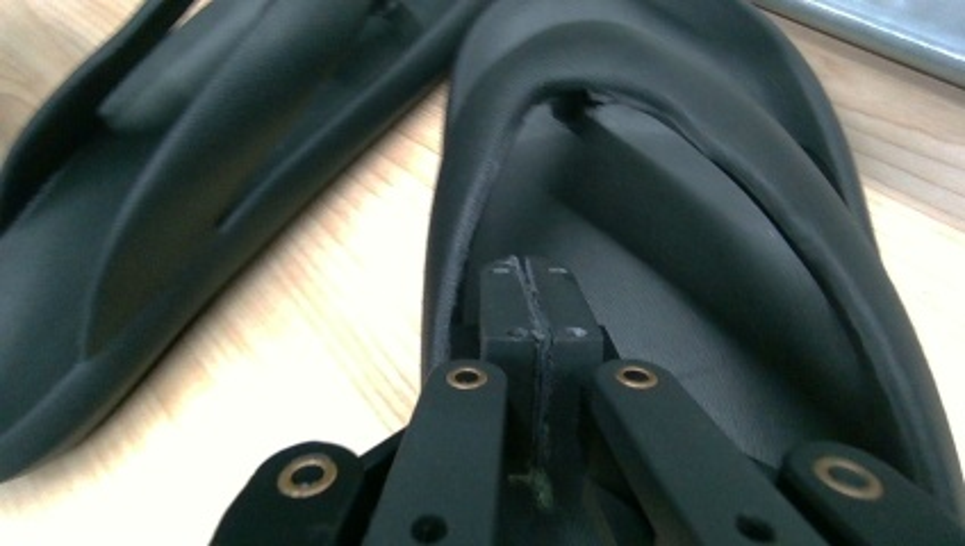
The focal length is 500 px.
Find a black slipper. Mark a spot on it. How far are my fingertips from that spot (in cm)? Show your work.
Where the fingertips would meet: pixel (520, 301), depth: about 11.2 cm
Black slipper: pixel (215, 114), depth: about 13.9 cm
Ahead = object depth - fingertip depth = 13.9 - 11.2 = 2.7 cm
Right of the fingertips: about -8.4 cm
Down from the fingertips: about -5.1 cm
Total distance = sqrt(ahead^2 + right^2 + down^2) = sqrt(2.7^2 + (-8.4)^2 + (-5.1)^2) = 10.2 cm
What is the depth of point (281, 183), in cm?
16.6
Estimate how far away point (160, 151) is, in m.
0.137
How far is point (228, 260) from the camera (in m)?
0.169
